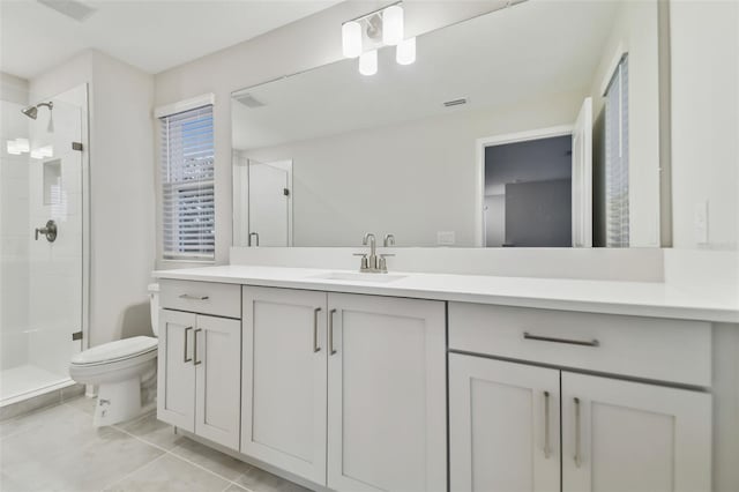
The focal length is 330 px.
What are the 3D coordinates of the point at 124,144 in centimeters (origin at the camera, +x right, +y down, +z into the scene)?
(-190, -78, 256)

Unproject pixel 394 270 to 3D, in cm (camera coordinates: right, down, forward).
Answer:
(13, 13, 176)

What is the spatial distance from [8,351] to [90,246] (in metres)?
1.10

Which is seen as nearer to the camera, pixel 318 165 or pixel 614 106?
pixel 614 106

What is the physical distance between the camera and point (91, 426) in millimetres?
1938

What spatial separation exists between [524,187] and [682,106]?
0.55 m

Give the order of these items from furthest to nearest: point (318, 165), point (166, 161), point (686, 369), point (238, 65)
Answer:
point (166, 161) > point (238, 65) > point (318, 165) > point (686, 369)

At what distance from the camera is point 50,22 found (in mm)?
2088

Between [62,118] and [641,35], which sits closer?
[641,35]

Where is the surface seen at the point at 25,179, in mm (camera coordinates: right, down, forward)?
(-2614, -505, 2520)

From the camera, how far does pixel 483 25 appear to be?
154 cm

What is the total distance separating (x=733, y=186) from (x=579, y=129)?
632 millimetres

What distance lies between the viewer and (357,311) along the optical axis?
124 centimetres

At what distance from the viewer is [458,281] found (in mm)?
1347

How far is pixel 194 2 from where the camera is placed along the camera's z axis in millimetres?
1928

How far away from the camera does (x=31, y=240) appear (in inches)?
101

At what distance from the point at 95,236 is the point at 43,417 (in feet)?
3.86

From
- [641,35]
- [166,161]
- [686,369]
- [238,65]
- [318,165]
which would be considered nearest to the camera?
[686,369]

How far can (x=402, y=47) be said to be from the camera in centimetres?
172

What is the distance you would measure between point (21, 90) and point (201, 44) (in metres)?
1.56

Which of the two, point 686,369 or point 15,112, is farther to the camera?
point 15,112

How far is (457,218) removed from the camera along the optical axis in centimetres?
161

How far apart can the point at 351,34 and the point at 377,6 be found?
0.73 ft
